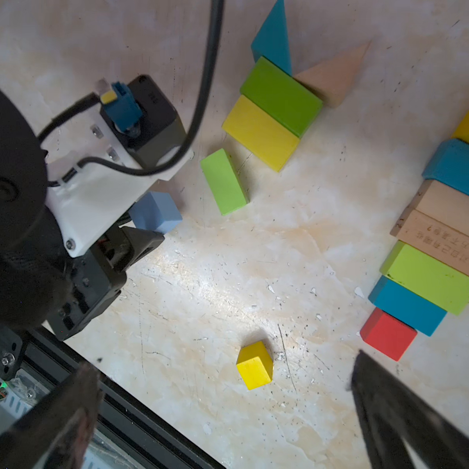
Question: To keep the light blue cube at (155, 213) in the shot while discarding one half, left or right, which half goes?
[1] right [2] left
Answer: 1

Question: Which of the two gets the smaller horizontal pixel coordinate, the yellow brick at (249, 124) or the light blue cube at (155, 213)?
[1] the yellow brick [2] the light blue cube
Answer: 2

Question: To drag a selection box from the center of the yellow brick at (249, 124) to the center of the light blue cube at (155, 213) in top-origin pixel coordinates, would the y displacement be negative or positive?
[1] positive [2] negative
Answer: 1

